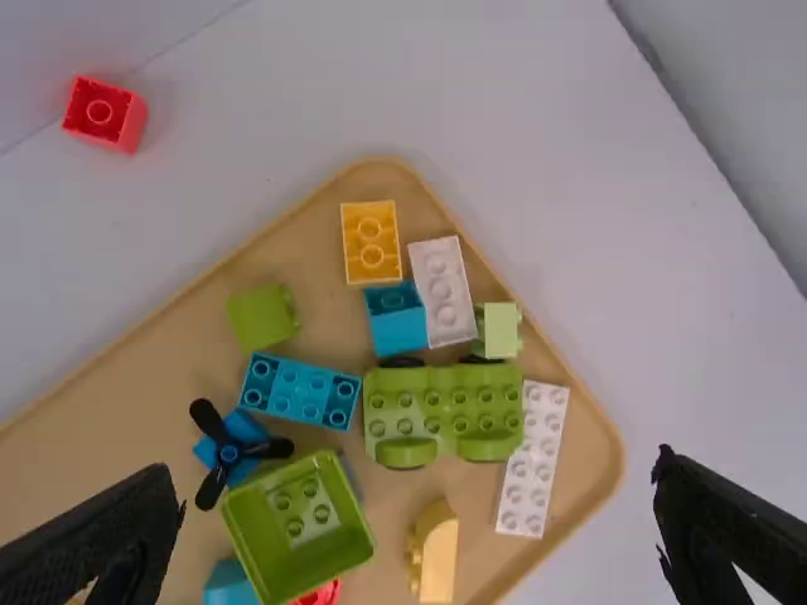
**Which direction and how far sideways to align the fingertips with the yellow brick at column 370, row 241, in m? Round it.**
0.03 m to the left, roughly.

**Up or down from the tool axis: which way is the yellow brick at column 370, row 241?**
Move the gripper down.

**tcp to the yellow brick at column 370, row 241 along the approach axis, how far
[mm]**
Something like 207 mm.

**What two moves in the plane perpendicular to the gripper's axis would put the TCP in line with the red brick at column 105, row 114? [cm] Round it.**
Go 18 cm to the left and 5 cm up.

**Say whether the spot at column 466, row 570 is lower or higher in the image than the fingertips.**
In the image, the spot at column 466, row 570 appears lower than the fingertips.

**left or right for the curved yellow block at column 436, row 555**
Right, that's it.

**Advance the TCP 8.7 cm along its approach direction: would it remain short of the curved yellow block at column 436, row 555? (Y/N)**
Y

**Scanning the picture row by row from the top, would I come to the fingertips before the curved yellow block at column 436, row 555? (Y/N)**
Y.

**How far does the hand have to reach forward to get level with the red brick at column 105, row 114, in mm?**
That'd be 231 mm.

